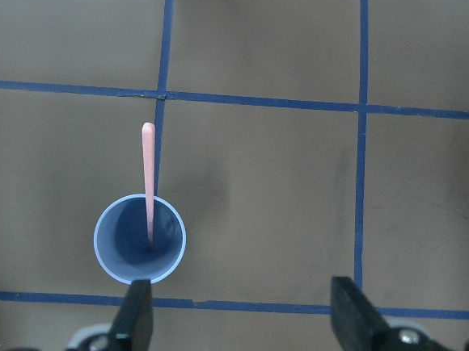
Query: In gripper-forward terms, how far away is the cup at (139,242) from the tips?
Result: 0.259 meters.
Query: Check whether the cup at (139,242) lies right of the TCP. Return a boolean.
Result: False
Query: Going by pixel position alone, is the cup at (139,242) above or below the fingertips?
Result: Above.
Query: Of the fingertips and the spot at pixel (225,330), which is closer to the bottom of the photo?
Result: The spot at pixel (225,330).
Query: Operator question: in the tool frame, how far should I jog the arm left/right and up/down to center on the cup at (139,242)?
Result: 0.095 meters left; 0.062 meters down.
